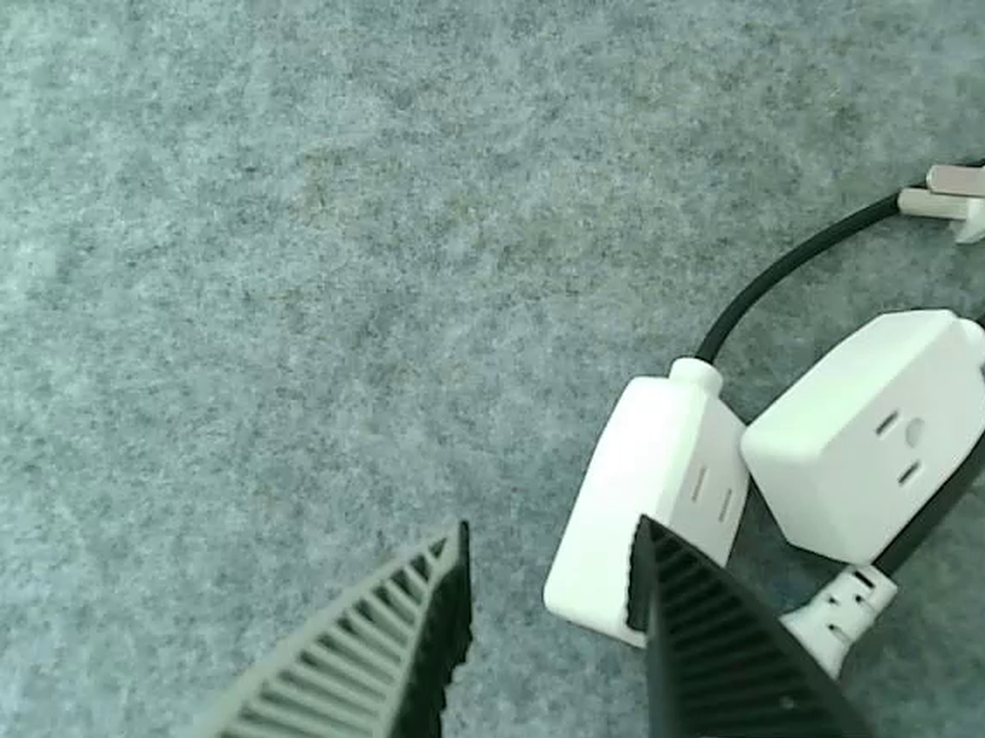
Question: Determine whether the white plug at x=853, y=449 is wider than 20 mm. Return a boolean.
Answer: True

